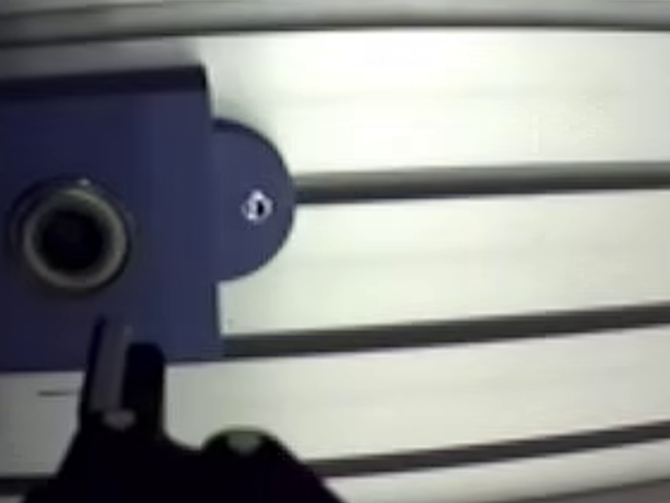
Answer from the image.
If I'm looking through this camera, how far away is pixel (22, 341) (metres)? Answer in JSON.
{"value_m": 0.235}
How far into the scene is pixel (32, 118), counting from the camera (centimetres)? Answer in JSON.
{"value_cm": 21.1}
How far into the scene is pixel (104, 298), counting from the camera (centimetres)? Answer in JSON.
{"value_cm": 23.4}
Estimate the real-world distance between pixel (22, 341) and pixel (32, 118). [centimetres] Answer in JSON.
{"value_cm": 6.2}
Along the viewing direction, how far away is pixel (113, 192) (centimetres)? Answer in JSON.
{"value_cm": 22.2}
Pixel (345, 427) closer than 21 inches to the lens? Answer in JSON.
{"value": true}
